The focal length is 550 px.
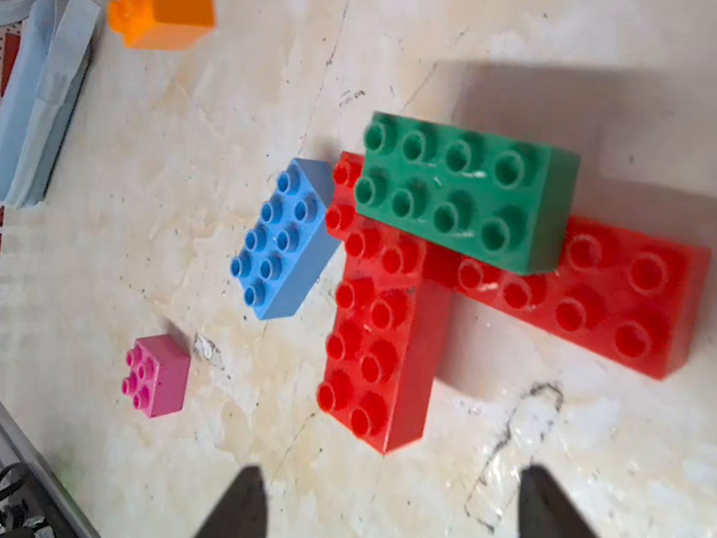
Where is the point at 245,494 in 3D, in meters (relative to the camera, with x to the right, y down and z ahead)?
(-0.018, 0.033, 0.095)

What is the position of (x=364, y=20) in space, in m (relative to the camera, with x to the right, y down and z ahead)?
(0.003, -0.100, 0.227)

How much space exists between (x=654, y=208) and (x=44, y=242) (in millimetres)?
510

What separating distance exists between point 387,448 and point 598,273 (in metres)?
0.08

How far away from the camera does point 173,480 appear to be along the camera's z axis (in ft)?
1.14

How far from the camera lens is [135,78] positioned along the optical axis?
38.3 centimetres

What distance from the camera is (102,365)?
1.381ft

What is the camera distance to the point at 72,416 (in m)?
0.46

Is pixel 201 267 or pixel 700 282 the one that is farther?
pixel 201 267

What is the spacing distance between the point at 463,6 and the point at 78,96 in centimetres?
38.2

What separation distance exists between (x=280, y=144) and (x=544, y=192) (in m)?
0.16

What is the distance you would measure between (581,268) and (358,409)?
3.11 inches

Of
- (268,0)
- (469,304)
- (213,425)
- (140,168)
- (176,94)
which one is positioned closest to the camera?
(469,304)

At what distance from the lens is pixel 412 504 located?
0.717ft

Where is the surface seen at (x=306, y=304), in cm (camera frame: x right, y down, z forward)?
(-2.3, 1.3, 25.8)

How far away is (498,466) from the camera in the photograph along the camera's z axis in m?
0.19

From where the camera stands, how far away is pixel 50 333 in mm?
498

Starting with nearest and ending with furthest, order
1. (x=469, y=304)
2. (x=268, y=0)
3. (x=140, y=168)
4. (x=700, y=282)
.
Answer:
(x=700, y=282) < (x=469, y=304) < (x=268, y=0) < (x=140, y=168)

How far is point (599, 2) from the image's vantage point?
15.8 cm

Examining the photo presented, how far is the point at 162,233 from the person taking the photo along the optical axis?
35.5 centimetres

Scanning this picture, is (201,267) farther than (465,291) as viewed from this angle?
Yes

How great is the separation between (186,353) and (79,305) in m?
0.17

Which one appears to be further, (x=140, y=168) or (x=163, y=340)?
(x=140, y=168)
